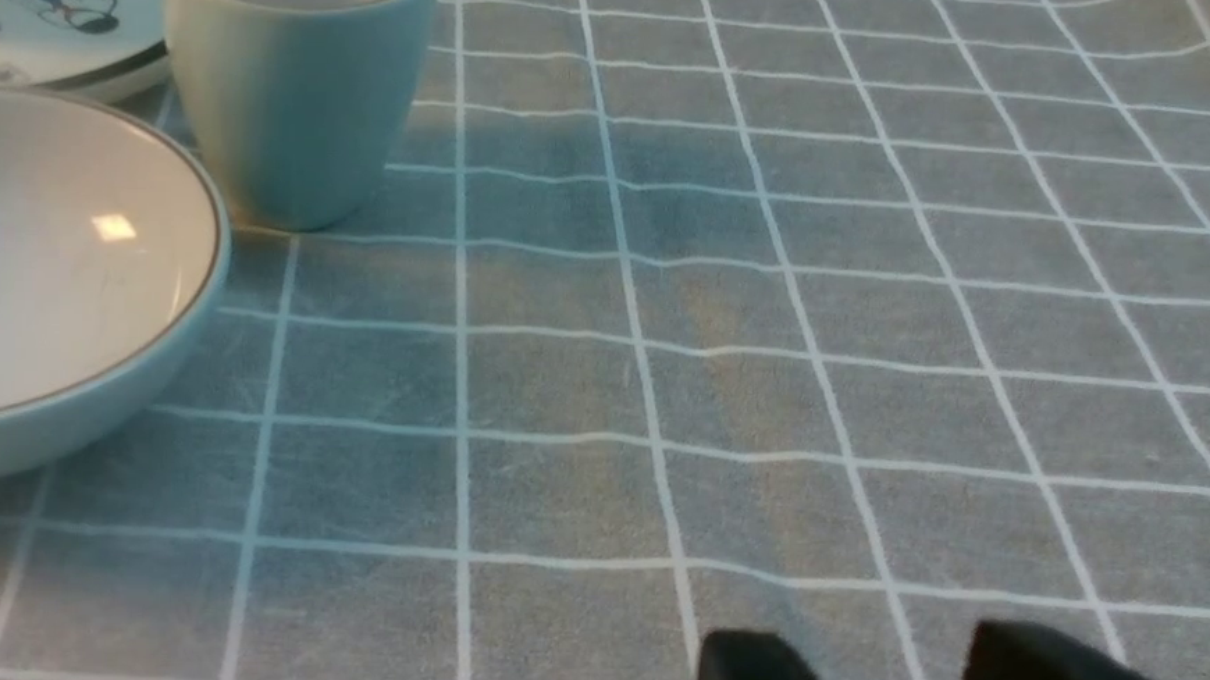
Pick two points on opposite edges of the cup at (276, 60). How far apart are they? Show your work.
Actual size ≈ 6.7 cm
Opposite edges: (170, 60), (423, 60)
Size in pixels = 423 - 170 = 253 px
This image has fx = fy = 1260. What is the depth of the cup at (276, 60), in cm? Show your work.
Depth = focal length · actual size / size in pixels = 1260 · 6.7 / 253 = 33.4 cm
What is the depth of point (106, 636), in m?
0.26
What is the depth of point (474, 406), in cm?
32.3
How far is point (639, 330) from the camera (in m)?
0.35
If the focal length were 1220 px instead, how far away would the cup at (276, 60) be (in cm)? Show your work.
Depth = focal length · actual size / size in pixels = 1220 · 6.7 / 253 = 32.3 cm
